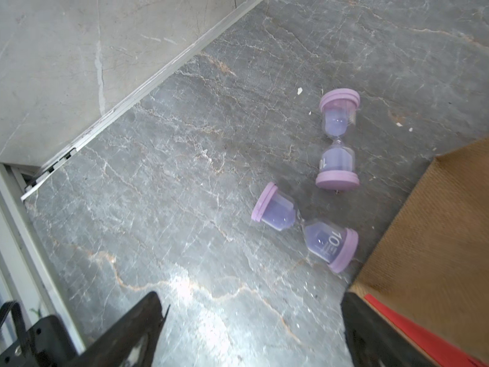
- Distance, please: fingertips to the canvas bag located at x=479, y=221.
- approximately 200 millimeters
